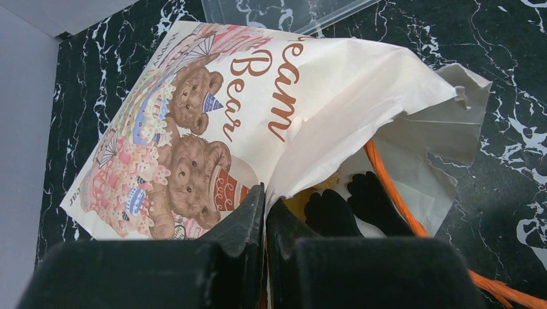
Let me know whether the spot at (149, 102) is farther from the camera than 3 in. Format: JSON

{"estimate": true}

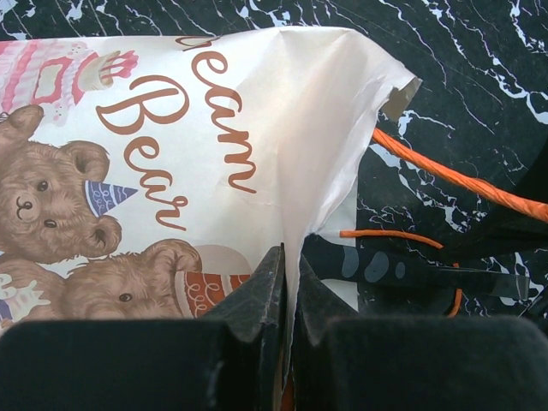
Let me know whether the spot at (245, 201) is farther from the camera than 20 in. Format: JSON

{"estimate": false}

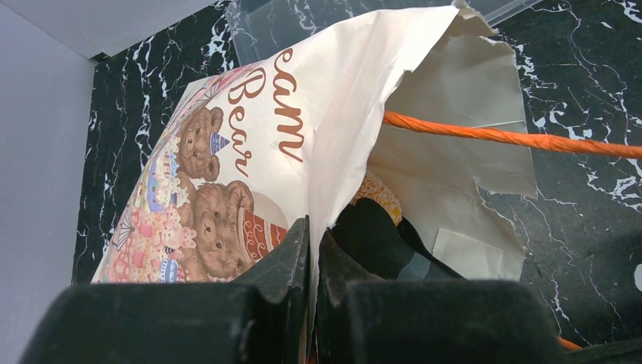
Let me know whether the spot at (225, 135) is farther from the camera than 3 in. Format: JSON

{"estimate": true}

